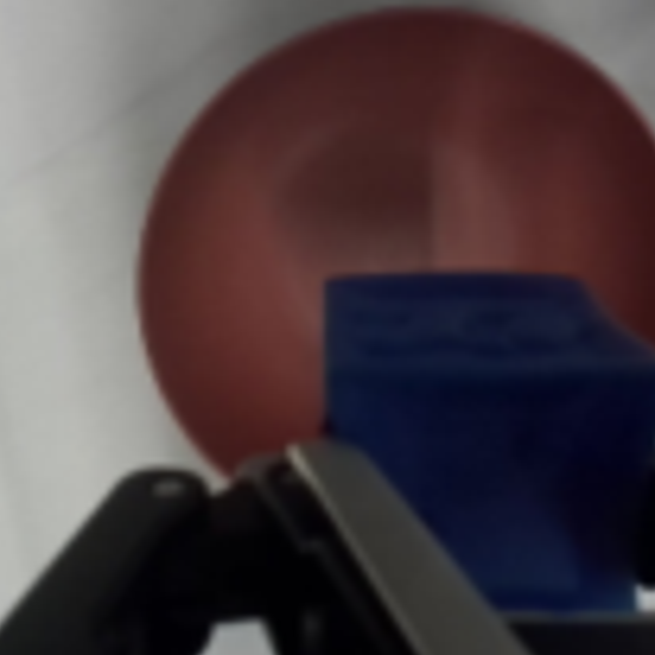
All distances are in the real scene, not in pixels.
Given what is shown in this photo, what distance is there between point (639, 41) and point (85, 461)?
27.3cm

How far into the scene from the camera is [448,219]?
0.967ft

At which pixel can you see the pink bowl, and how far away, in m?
(391, 181), 0.289 m

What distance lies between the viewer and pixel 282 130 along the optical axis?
267mm

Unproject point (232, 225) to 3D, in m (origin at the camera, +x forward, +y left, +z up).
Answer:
(0.276, 0.035, 0.037)

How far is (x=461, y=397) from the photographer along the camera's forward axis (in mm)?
121

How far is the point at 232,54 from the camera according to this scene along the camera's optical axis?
27.8 cm

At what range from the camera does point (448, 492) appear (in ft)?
0.412

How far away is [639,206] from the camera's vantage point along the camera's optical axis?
252 mm

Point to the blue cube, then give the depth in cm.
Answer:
(492,429), 12.3 cm

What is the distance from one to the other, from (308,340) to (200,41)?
119 mm

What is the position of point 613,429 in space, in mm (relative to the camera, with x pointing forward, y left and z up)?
(123, -45, -16)

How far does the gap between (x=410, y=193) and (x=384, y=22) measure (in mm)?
78

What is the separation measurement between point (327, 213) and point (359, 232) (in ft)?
0.047

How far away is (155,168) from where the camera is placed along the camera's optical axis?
28.9 centimetres

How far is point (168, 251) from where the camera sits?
9.89 inches

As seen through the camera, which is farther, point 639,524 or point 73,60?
point 73,60

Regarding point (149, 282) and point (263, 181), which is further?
point (263, 181)
